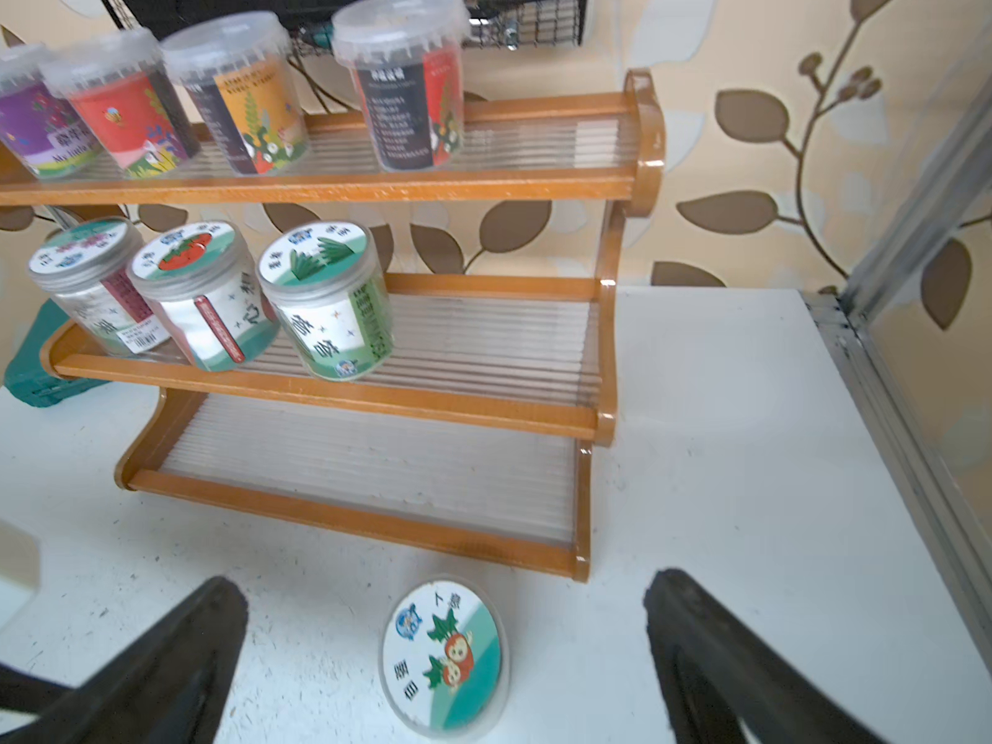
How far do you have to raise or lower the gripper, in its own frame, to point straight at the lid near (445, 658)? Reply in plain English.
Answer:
The TCP, moving up or down in the gripper frame to center on the lid near (445, 658), needs to go 7 inches down.
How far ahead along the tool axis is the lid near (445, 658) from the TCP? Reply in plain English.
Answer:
To be level with the lid near (445, 658), the gripper must still advance 4 inches.
